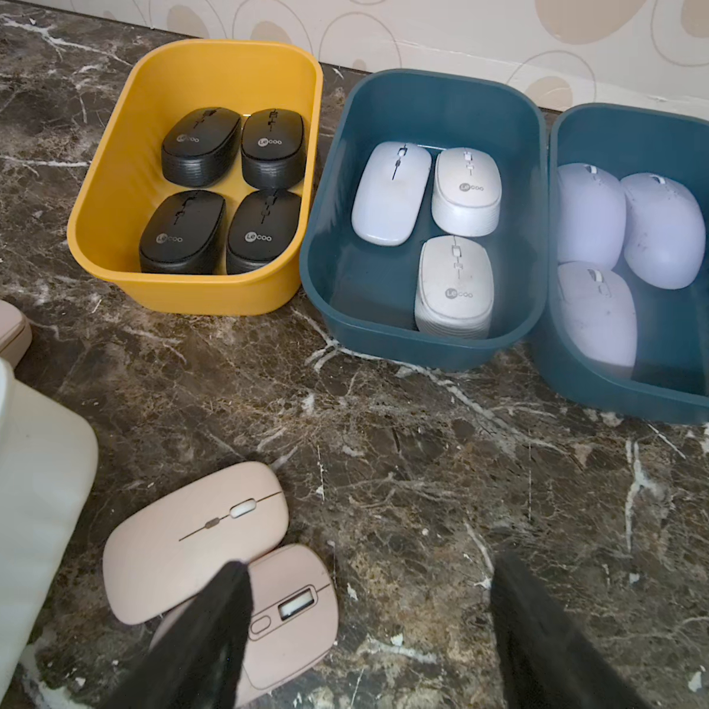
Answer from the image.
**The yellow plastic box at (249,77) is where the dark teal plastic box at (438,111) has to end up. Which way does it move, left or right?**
Left.

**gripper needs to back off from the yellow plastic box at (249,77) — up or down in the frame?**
Down.

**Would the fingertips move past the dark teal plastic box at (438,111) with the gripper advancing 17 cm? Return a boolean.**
False

